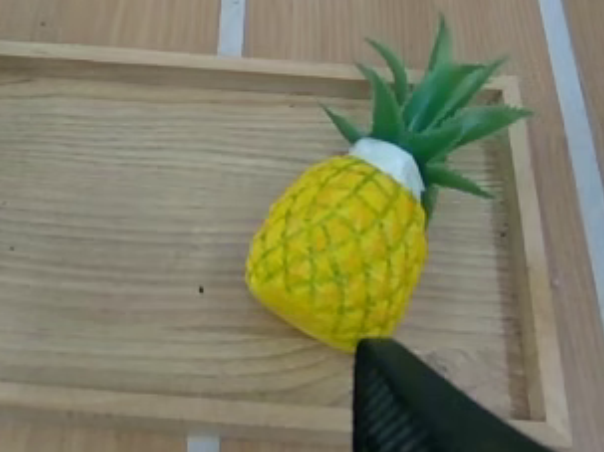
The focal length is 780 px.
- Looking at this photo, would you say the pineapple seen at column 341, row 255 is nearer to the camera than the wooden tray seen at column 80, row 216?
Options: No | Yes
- Yes
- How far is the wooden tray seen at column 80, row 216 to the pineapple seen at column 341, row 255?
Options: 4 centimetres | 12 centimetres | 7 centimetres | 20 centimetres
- 12 centimetres
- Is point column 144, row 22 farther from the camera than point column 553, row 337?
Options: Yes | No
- Yes
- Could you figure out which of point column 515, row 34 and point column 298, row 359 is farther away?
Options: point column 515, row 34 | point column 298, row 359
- point column 515, row 34
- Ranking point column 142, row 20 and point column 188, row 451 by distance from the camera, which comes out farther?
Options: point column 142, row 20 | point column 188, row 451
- point column 142, row 20
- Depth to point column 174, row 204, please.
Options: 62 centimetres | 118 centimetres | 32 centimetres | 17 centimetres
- 32 centimetres
